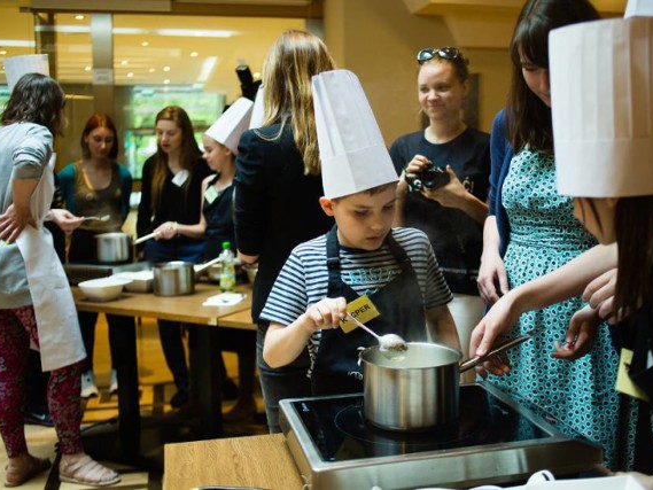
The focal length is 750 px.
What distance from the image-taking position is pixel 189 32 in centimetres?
432

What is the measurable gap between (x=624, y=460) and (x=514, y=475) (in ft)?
1.65

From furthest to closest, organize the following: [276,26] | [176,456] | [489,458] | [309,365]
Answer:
[276,26] → [309,365] → [176,456] → [489,458]

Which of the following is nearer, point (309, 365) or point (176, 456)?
point (176, 456)

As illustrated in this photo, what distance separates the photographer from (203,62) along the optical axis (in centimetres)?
441

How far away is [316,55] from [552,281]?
2.96 feet

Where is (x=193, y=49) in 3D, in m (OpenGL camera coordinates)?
(-0.77, 1.14, -4.37)

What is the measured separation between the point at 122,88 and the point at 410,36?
1.75m

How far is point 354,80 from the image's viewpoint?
1.39 meters

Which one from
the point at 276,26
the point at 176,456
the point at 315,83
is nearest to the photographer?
the point at 176,456

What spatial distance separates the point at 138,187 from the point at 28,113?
1.88 m

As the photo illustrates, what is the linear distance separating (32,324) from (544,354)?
1.89m

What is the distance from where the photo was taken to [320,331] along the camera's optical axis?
134cm

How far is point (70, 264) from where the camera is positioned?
10.7 ft

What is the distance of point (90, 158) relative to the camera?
3644 millimetres

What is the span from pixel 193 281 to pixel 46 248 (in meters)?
0.57

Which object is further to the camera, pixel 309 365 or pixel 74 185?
pixel 74 185

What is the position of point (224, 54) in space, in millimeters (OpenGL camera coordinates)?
(-598, 1115, -4395)

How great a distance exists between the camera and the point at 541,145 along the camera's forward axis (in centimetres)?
138

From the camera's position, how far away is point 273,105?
1.83 meters

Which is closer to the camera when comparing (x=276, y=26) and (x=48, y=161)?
(x=48, y=161)

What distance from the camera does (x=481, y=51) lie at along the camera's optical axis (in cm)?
315

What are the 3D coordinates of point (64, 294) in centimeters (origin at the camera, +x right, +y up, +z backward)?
(-91, -17, -263)
